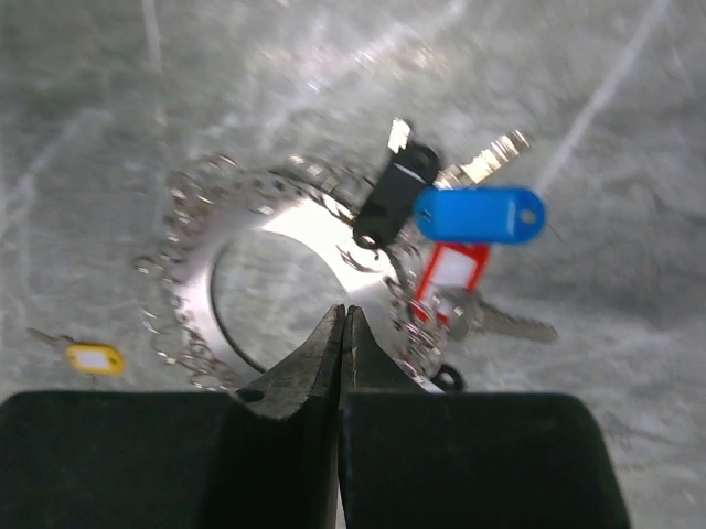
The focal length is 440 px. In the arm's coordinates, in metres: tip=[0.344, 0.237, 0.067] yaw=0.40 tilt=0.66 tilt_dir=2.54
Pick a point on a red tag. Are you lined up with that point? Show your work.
Red tag: pixel (457, 265)
Going straight down, the gripper lands at: (394, 269)
Error right in the image ≈ 0.027 m
Error up in the image ≈ 0.006 m
Image right, in the arm's axes = (cos(yaw), sin(yaw)) = (cos(0.40), sin(0.40)) = (0.921, 0.389)
Image up, in the arm's axes = (-sin(yaw), cos(yaw)) = (-0.389, 0.921)
Move = error right × image right + error up × image up = 0.027 × (0.921, 0.389) + 0.006 × (-0.389, 0.921) = (0.023, 0.016) m
Goal = tip + move = (0.344, 0.237) + (0.023, 0.016) = (0.367, 0.253) m
Distance to move = √(0.023² + 0.016²) = 0.028 m
Lined up (within 0.02 m)? 0.028 ≥ 0.02, so no
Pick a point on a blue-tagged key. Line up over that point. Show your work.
Blue-tagged key: pixel (491, 215)
Going straight down, the gripper lands at: (394, 269)
Error right in the image ≈ 0.040 m
Error up in the image ≈ 0.030 m
Image right, in the arm's axes = (cos(yaw), sin(yaw)) = (cos(0.40), sin(0.40)) = (0.921, 0.389)
Image up, in the arm's axes = (-sin(yaw), cos(yaw)) = (-0.389, 0.921)
Move = error right × image right + error up × image up = 0.040 × (0.921, 0.389) + 0.030 × (-0.389, 0.921) = (0.025, 0.043) m
Goal = tip + move = (0.344, 0.237) + (0.025, 0.043) = (0.369, 0.280) m
Distance to move = √(0.025² + 0.043²) = 0.050 m
Lined up to begin with (within 0.02 m)? 0.050 ≥ 0.02, so no
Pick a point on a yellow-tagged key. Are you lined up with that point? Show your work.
Yellow-tagged key: pixel (92, 358)
Going straight down, the gripper lands at: (394, 269)
Error right in the image ≈ -0.214 m
Error up in the image ≈ -0.093 m
Image right, in the arm's axes = (cos(yaw), sin(yaw)) = (cos(0.40), sin(0.40)) = (0.921, 0.389)
Image up, in the arm's axes = (-sin(yaw), cos(yaw)) = (-0.389, 0.921)
Move = error right × image right + error up × image up = -0.214 × (0.921, 0.389) + (-0.093) × (-0.389, 0.921) = (-0.161, -0.169) m
Goal = tip + move = (0.344, 0.237) + (-0.161, -0.169) = (0.183, 0.068) m
Distance to move = √((-0.161)² + (-0.169)²) = 0.233 m
Lined up (within 0.02 m)? 0.233 ≥ 0.02, so no
